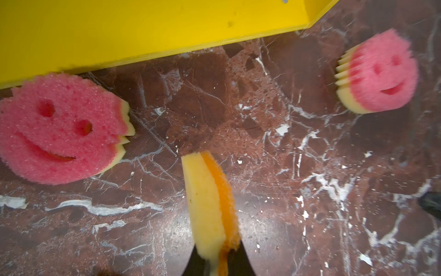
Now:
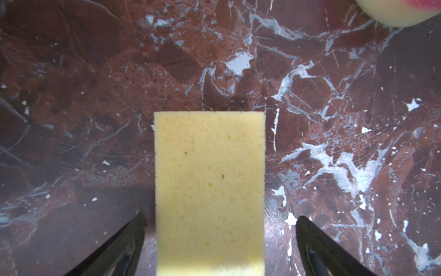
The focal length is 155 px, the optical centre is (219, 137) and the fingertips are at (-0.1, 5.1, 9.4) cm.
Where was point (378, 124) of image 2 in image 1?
[351, 164]
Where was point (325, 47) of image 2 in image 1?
[325, 123]
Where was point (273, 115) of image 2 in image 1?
[298, 157]
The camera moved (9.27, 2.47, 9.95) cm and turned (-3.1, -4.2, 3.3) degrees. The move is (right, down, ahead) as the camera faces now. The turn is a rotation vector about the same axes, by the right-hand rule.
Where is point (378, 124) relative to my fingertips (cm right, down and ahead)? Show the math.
In image 1: (351, 164)
Lens distortion: small, but non-square pixels can throw off triangulation
Estimated depth ≈ 13.3 cm
Right of the camera = (x − centre x) × depth ÷ focal length = (378 − 219) × 13.3 ÷ 155 = 13.6 cm
Down from the camera = (y − centre y) × depth ÷ focal length = (124 − 137) × 13.3 ÷ 155 = -1.1 cm
From the fingertips = (right, down, depth) − fingertips = (13.6, -1.1, 13.3) − (-0.1, 5.1, 9.4) = (13.7, -6.2, 3.9) cm
Between the fingers? no
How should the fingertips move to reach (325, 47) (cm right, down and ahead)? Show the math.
In image 1: (325, 123)
Lens distortion: small, but non-square pixels can throw off triangulation
Estimated depth ≈ 12.6 cm
Right of the camera ≈ 8.7 cm
Down from the camera ≈ -6.8 cm
From the fingertips = (right, down, depth) − fingertips = (8.7, -6.8, 12.6) − (-0.1, 5.1, 9.4) = (8.8, -11.9, 3.2) cm
Between the fingers? no
